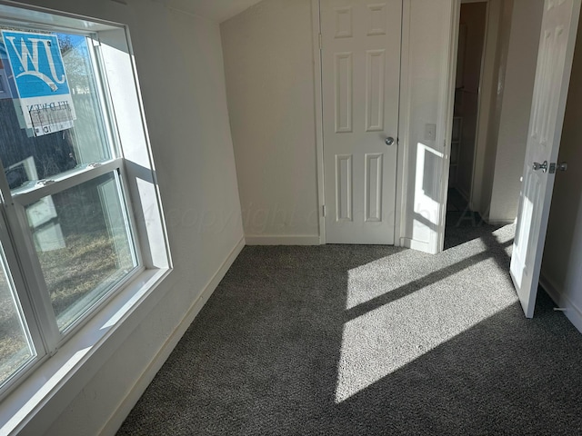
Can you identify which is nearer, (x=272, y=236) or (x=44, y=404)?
(x=44, y=404)

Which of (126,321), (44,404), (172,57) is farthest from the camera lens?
(172,57)

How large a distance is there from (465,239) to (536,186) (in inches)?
50.3

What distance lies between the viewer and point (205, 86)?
2.94 m

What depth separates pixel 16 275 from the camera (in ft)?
4.81

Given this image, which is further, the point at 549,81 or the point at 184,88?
the point at 184,88

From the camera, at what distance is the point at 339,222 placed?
11.8 ft

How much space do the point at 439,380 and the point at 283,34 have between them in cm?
259

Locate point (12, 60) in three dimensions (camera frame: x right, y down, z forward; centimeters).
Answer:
(-100, -56, 148)

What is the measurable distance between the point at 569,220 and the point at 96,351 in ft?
8.57

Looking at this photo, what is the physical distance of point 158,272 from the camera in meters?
2.28

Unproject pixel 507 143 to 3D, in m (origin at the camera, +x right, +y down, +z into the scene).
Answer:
(1.92, -0.66, 3.67)

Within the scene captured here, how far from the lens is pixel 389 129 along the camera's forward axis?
3258 millimetres

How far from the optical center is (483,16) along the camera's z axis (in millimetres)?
4094

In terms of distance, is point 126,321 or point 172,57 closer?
point 126,321

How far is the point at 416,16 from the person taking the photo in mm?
2943

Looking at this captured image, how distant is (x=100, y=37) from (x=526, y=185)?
2509 mm

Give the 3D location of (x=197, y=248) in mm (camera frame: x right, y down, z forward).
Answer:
(-619, 202, 2750)

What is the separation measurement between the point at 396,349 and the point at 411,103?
185 centimetres

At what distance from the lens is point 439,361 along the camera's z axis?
2.14 meters

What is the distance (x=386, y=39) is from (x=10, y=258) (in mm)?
2739

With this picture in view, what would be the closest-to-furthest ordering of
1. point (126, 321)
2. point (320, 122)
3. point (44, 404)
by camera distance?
point (44, 404) < point (126, 321) < point (320, 122)

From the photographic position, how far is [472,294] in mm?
2730
